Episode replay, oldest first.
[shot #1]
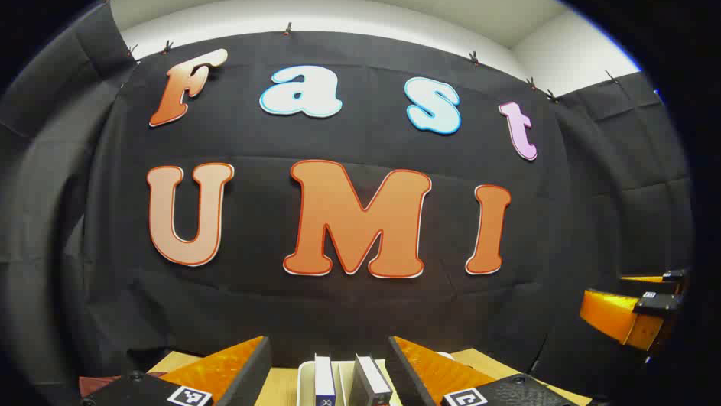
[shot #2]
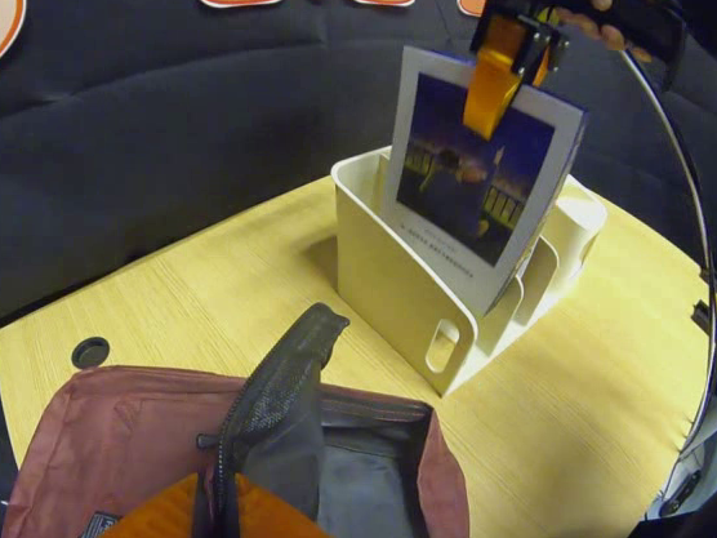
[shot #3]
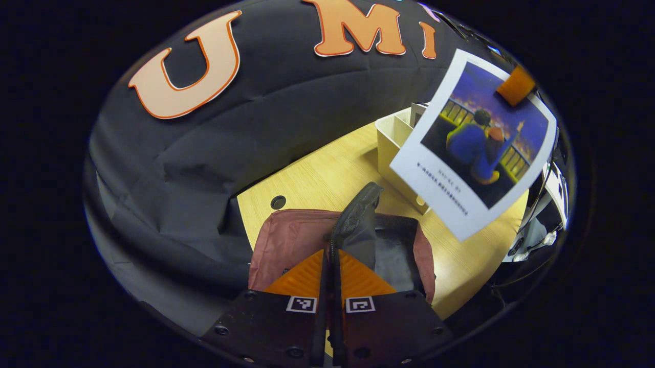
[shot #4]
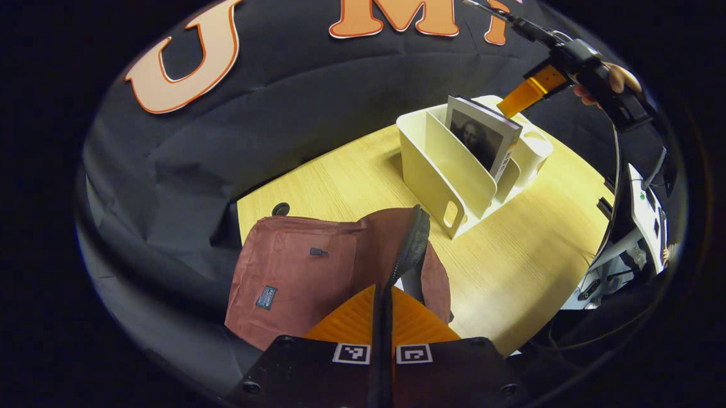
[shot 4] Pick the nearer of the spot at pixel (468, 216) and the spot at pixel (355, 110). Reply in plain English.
The spot at pixel (468, 216) sits closer.
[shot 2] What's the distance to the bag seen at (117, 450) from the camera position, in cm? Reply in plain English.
That's 27.8 centimeters.
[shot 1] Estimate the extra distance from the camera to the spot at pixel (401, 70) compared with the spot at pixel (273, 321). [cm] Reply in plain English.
Something like 14.1 centimeters.
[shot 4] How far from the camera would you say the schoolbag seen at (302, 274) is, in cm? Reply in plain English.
The depth is 34.1 centimeters.
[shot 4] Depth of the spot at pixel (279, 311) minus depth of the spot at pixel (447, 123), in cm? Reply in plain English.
Depth difference is -10.0 centimeters.
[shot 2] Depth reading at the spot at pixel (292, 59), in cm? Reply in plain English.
Roughly 49.1 centimeters.
